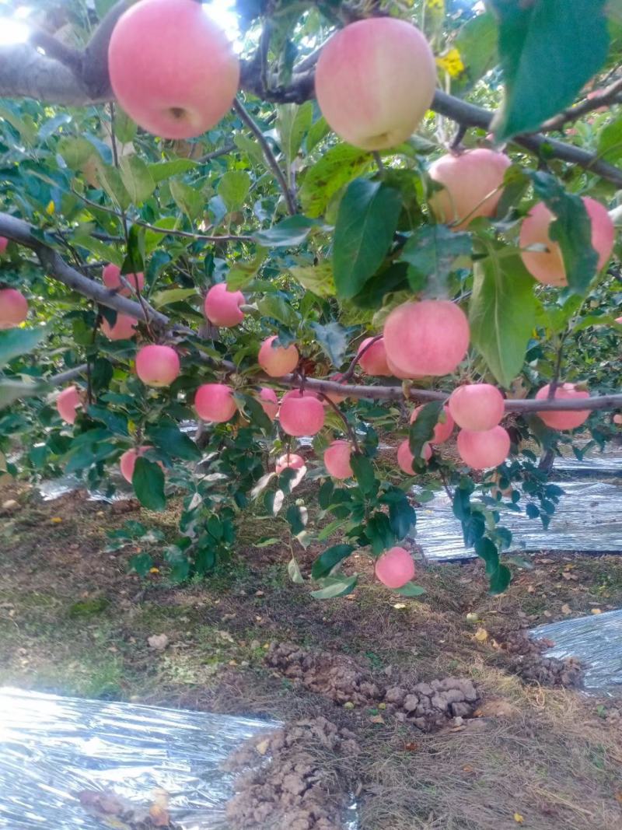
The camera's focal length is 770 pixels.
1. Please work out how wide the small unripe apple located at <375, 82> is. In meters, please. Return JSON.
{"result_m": 0.078}
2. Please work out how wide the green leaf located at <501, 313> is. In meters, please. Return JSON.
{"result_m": 0.046}
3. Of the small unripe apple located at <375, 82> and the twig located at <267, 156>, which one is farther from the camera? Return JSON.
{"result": "twig"}
